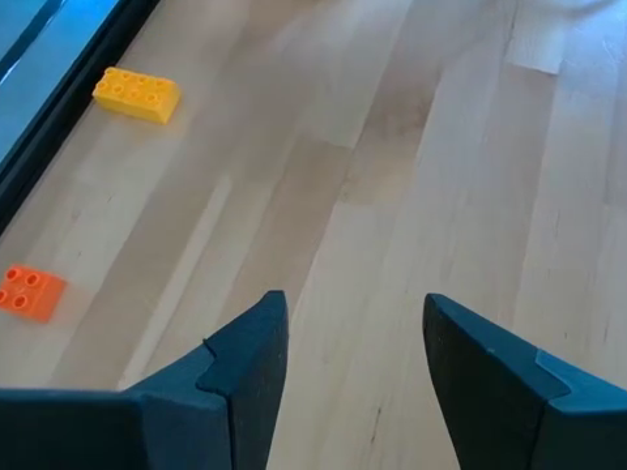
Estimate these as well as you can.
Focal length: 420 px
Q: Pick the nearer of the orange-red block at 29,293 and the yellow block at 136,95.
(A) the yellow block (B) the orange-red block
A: (B)
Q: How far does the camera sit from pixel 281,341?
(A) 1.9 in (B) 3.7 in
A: (B)
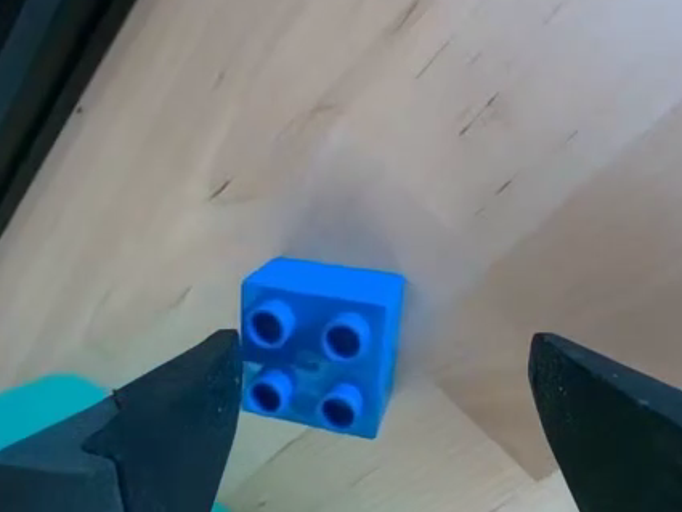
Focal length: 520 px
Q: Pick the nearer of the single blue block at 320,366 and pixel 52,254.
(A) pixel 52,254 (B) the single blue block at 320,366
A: (B)
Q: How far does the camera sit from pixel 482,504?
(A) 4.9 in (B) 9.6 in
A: (A)
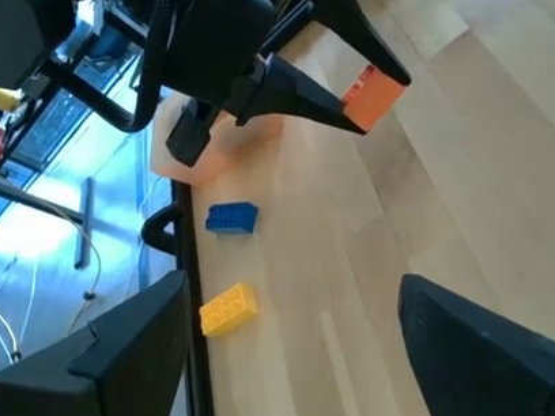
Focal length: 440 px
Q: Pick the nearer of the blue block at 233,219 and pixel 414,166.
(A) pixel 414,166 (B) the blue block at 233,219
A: (A)
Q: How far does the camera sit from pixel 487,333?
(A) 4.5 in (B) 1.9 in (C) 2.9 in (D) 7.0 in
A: (C)
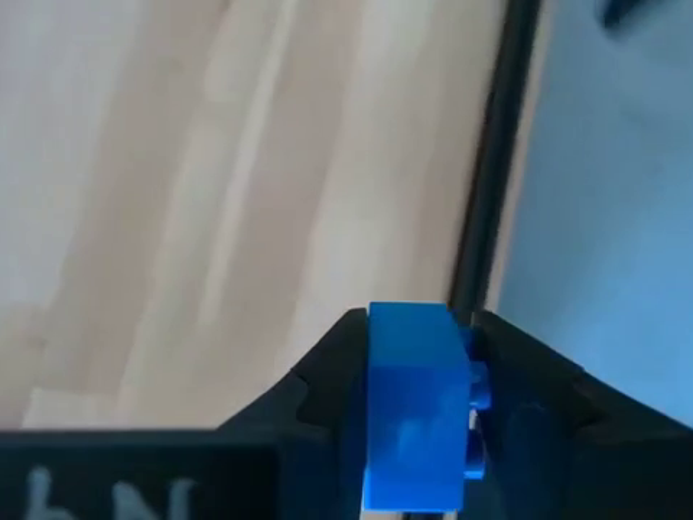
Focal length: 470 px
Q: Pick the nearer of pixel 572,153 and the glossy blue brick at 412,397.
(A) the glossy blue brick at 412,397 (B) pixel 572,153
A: (A)
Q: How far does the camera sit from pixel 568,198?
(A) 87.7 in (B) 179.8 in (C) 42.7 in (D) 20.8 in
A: (C)
